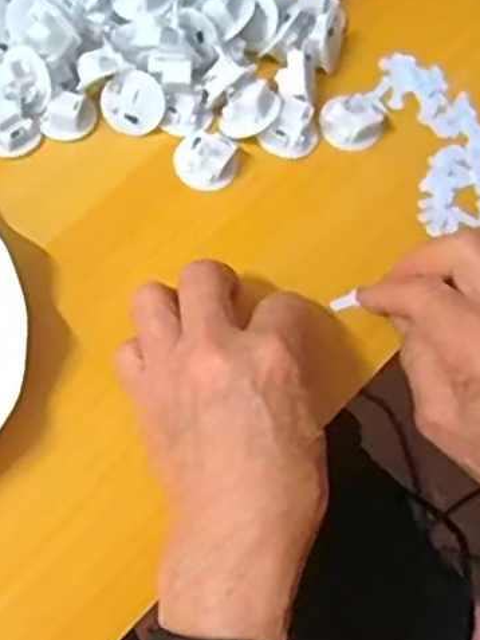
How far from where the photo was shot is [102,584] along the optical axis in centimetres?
36.4

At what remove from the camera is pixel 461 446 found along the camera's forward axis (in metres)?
0.358

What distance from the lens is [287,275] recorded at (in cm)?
43.7

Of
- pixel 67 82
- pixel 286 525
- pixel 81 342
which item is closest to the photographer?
pixel 286 525

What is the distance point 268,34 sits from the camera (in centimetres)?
45.7

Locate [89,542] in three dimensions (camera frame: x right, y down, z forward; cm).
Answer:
(-7.1, 10.5, 36.5)

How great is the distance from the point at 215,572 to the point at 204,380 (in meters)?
0.073

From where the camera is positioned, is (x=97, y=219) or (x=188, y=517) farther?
(x=97, y=219)

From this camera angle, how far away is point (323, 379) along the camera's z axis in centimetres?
34.0

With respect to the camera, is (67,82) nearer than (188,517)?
No

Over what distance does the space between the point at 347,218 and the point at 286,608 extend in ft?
0.757

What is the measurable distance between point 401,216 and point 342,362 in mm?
114

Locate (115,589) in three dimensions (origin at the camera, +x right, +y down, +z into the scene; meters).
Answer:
(-0.059, 0.128, 0.366)

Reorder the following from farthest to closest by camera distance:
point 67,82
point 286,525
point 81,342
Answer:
point 67,82 > point 81,342 > point 286,525

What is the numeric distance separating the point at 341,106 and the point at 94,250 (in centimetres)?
15.2

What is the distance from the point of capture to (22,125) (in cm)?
41.4

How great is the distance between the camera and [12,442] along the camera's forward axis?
356 millimetres

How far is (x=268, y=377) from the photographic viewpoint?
1.020 ft

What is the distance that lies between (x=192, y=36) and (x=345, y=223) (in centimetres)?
12.5

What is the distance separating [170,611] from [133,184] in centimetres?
22.2

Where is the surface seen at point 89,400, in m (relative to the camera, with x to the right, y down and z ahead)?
(-0.073, 0.039, 0.378)

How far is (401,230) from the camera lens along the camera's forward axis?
17.83 inches

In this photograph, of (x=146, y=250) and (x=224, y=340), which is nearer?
(x=224, y=340)
